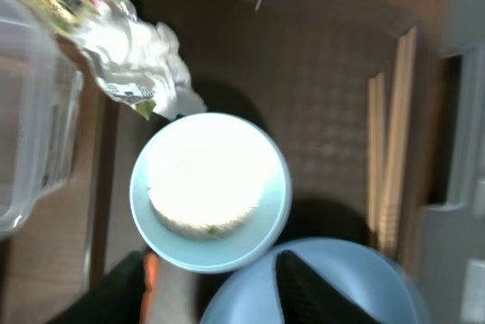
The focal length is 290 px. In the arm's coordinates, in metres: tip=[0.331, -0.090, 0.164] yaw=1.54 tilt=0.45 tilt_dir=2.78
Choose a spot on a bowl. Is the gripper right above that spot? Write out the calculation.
Bowl: at (205, 256)
Where the gripper would land: (182, 195)
Offset right in the image ≈ 0.016 m
Offset up in the image ≈ -0.046 m
Image right, in the arm's axes = (cos(yaw), sin(yaw)) = (cos(1.54), sin(1.54)) = (0.031, 1.000)
Image up, in the arm's axes = (-sin(yaw), cos(yaw)) = (-1.000, 0.031)
Move = offset right · image right + offset up · image up = 0.016 · (0.031, 1.000) + (-0.046) · (-1.000, 0.031) = (0.046, 0.015) m
Goal = tip + move = (0.331, -0.090) + (0.046, 0.015) = (0.377, -0.075) m
Distance to move = √(0.046² + 0.015²) = 0.048 m
Lined up (within 0.02 m)? 0.048 ≥ 0.02, so no
